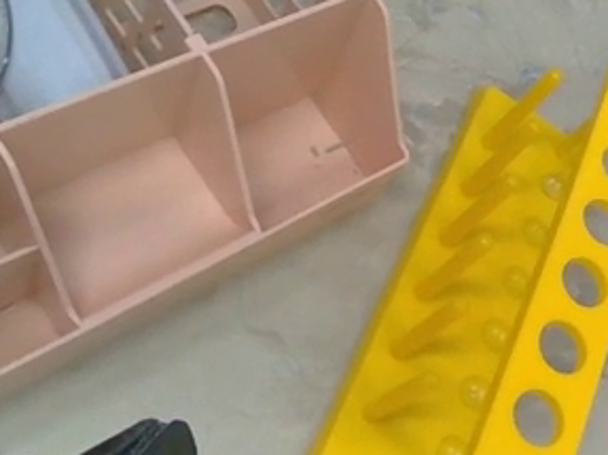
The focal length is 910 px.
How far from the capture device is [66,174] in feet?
1.232

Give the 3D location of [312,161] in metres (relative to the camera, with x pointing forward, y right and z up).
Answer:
(0.447, 0.006, 0.031)

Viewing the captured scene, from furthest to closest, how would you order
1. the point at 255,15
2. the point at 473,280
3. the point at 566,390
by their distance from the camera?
1. the point at 255,15
2. the point at 473,280
3. the point at 566,390

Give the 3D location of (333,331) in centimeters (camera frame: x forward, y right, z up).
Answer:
(41.8, 1.5, -4.8)

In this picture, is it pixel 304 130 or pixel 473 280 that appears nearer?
pixel 473 280

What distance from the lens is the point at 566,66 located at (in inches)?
20.63

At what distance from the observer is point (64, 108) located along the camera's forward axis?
0.331 meters

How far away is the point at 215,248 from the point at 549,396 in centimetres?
15.0

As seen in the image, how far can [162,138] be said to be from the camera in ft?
1.304

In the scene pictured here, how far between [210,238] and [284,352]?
0.061m

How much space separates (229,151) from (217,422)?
0.112 m

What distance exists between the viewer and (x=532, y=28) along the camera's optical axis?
0.529m

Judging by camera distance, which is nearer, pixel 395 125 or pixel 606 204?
pixel 606 204

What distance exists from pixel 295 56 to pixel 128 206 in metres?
0.095

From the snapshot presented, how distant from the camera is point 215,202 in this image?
15.58 inches

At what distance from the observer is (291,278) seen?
1.388 feet

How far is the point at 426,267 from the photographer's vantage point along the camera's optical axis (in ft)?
1.403

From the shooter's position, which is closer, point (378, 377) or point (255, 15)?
point (378, 377)

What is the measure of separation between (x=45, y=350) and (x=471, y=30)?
0.297 metres

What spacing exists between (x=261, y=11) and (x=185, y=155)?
10.0 cm

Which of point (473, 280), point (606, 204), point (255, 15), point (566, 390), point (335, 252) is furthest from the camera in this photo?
point (255, 15)

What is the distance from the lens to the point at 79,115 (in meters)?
0.341

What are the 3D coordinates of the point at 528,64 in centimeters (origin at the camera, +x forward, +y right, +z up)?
(51.7, 13.0, 9.4)
